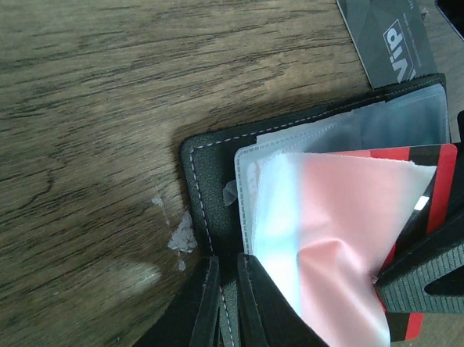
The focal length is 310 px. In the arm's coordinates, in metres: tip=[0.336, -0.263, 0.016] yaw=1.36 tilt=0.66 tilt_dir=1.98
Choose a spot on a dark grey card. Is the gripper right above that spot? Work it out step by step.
Dark grey card: pixel (377, 3)
Going straight down, the gripper lands at: (223, 271)
Gap right in the image ≈ 0.080 m
Gap up in the image ≈ 0.101 m
Image right, in the arm's axes = (cos(yaw), sin(yaw)) = (cos(1.36), sin(1.36)) = (0.209, 0.978)
Image up, in the arm's axes = (-sin(yaw), cos(yaw)) = (-0.978, 0.209)
Move = gap right × image right + gap up × image up = 0.080 × (0.209, 0.978) + 0.101 × (-0.978, 0.209) = (-0.082, 0.099) m
New position = tip + move = (0.336, -0.263) + (-0.082, 0.099) = (0.254, -0.164) m
Length of the move = √((-0.082)² + 0.099²) = 0.129 m
Lined up (within 0.02 m)? 0.129 ≥ 0.02, so no
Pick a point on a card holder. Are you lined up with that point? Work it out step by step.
Card holder: pixel (206, 154)
Going straight down, the gripper lands at: (223, 271)
Gap right in the image ≈ -0.007 m
Gap up in the image ≈ 0.037 m
Image right, in the arm's axes = (cos(yaw), sin(yaw)) = (cos(1.36), sin(1.36)) = (0.209, 0.978)
Image up, in the arm's axes = (-sin(yaw), cos(yaw)) = (-0.978, 0.209)
Move = gap right × image right + gap up × image up = -0.007 × (0.209, 0.978) + 0.037 × (-0.978, 0.209) = (-0.038, 0.001) m
New position = tip + move = (0.336, -0.263) + (-0.038, 0.001) = (0.298, -0.262) m
Length of the move = √((-0.038)² + 0.001²) = 0.038 m
Lined up (within 0.02 m)? 0.038 ≥ 0.02, so no
